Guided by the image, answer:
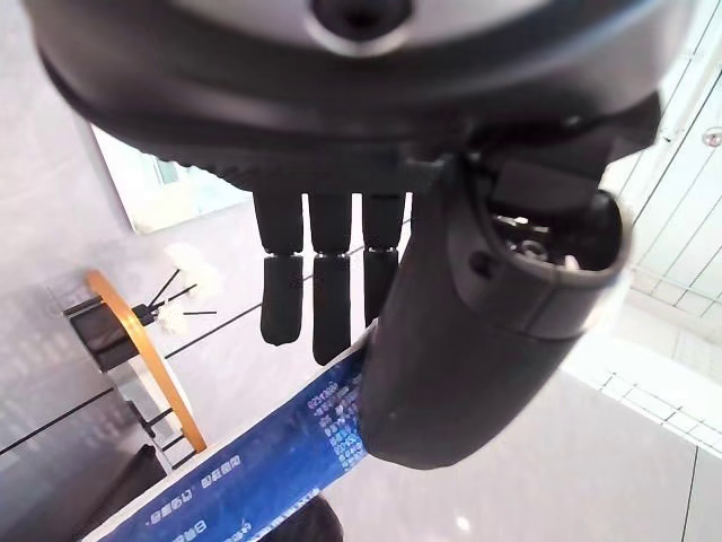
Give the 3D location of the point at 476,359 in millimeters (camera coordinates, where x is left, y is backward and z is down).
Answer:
(-23, -69, 15)

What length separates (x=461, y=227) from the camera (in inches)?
2.39

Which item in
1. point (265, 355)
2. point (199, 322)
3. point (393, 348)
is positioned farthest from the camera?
point (265, 355)

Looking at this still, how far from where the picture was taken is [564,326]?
61mm

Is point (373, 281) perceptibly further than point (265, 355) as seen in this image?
No

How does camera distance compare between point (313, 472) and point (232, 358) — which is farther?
point (232, 358)

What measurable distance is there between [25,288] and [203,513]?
385 millimetres

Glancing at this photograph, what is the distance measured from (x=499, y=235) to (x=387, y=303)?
35mm

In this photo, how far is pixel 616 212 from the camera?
6.0cm

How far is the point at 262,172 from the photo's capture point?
6.1 centimetres

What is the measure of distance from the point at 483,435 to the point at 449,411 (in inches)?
0.45

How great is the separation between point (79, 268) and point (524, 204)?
46.2 centimetres

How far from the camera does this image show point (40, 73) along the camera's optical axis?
0.924ft

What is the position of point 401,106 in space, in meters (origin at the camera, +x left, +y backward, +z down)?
(-0.005, -0.046, -0.024)

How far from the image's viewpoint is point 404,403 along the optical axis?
0.085 meters

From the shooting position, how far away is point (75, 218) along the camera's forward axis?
0.349 m

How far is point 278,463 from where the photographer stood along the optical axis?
0.349 feet

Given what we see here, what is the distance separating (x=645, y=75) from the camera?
45 mm

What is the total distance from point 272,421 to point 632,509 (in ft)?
3.048

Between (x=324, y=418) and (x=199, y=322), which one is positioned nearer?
(x=324, y=418)

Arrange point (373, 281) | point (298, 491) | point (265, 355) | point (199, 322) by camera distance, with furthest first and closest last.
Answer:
1. point (265, 355)
2. point (199, 322)
3. point (373, 281)
4. point (298, 491)

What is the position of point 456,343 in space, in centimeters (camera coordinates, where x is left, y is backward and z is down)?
(-1.9, -7.0, 1.2)
